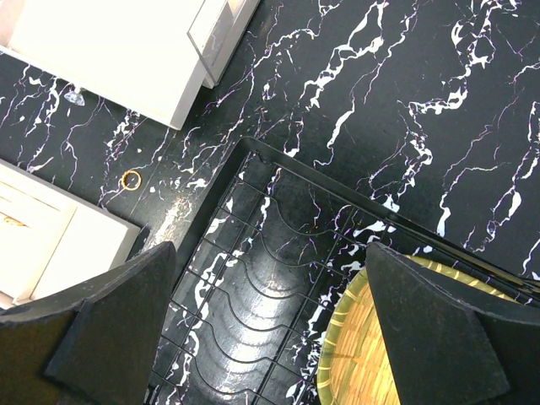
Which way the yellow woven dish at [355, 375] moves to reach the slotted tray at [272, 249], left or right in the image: left.
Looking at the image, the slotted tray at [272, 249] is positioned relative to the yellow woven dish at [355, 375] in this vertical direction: up.
